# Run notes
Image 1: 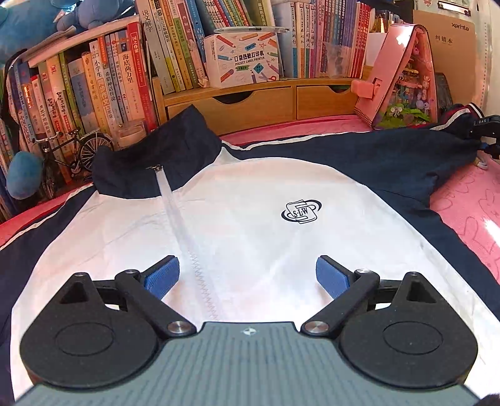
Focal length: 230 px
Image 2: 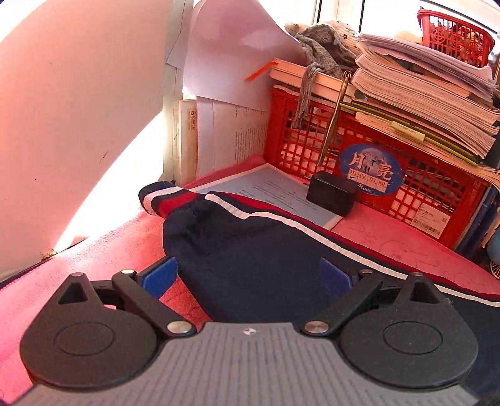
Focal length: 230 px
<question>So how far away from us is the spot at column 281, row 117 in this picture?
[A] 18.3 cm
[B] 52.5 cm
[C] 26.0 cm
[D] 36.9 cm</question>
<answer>D</answer>
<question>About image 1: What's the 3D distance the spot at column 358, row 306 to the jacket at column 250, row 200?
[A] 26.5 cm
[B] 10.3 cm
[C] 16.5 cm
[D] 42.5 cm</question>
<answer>C</answer>
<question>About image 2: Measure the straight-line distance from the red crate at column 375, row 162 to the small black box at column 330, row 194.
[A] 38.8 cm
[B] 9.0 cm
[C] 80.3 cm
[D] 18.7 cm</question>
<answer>B</answer>
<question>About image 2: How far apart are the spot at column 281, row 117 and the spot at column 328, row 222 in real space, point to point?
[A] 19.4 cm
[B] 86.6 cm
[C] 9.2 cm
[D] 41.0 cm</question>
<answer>A</answer>
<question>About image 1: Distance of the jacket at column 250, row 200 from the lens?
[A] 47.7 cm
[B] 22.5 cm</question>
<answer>B</answer>
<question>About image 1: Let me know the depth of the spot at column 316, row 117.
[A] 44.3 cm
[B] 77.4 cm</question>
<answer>A</answer>
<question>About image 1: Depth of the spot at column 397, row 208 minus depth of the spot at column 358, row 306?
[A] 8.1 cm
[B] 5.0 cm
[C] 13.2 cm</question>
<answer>C</answer>
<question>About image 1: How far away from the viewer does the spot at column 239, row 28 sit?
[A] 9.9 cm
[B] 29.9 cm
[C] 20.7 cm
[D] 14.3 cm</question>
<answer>B</answer>
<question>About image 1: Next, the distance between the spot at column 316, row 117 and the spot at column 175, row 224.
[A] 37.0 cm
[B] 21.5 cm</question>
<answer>A</answer>
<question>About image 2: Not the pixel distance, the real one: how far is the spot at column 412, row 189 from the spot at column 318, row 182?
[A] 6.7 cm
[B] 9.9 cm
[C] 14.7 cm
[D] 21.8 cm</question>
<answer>C</answer>
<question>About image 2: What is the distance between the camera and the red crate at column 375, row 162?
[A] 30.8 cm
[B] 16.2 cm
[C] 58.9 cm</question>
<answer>A</answer>
